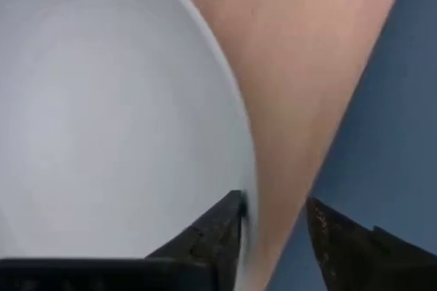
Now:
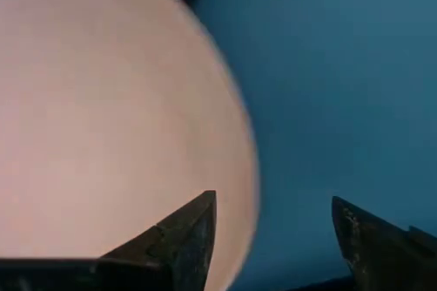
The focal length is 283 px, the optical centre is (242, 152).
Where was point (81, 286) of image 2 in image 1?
on the gripper
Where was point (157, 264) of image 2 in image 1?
on the gripper
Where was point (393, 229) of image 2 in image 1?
on the gripper
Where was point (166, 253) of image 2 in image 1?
on the gripper
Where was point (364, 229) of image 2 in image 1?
on the gripper
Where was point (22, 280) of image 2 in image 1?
on the gripper
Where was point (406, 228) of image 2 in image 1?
on the gripper
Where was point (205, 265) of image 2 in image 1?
on the gripper
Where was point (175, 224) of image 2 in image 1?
on the gripper
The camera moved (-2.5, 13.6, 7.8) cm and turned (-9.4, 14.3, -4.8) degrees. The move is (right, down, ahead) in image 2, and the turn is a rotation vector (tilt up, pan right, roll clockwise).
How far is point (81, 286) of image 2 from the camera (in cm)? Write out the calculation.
Same point in image 1: it moves with the camera, so can't triangulate
Estimated depth ~ 3.7 cm
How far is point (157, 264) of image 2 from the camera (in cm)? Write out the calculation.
Same point in image 1: it moves with the camera, so can't triangulate
Estimated depth ~ 5.6 cm
